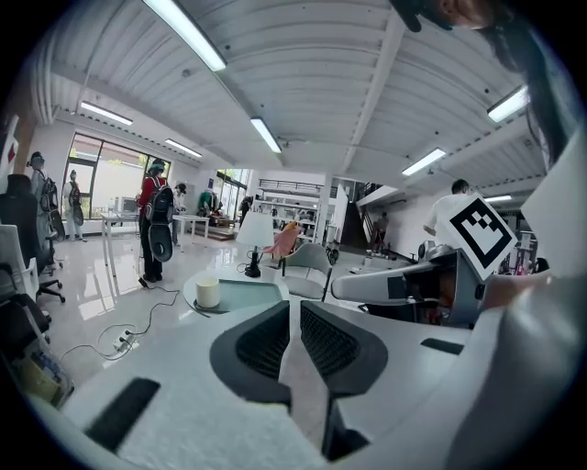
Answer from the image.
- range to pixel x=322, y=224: 397 cm
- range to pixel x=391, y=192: 424 cm
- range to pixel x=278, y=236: 258 cm
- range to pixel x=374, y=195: 499 cm
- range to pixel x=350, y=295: 11 cm
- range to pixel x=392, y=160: 275 cm
